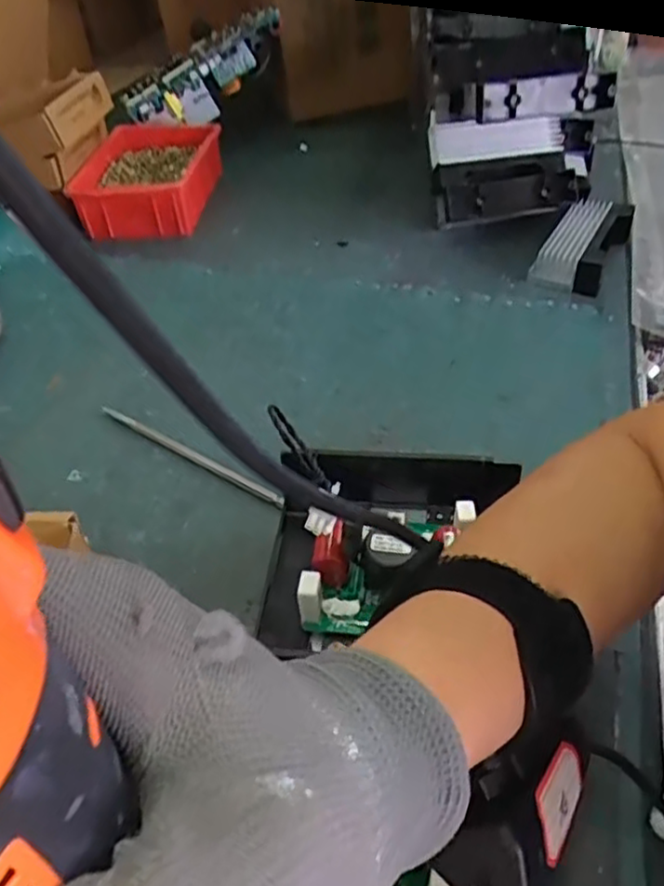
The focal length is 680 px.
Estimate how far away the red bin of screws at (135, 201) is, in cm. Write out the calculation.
Edge pixels: (68, 182), (217, 182)
Actual span ≈ 17.8 cm
Span in the image = 217 - 68 = 149 px
Distance from the camera = focal length * actual span / span in the image = 680 * 17.8 / 149 = 81.2 cm
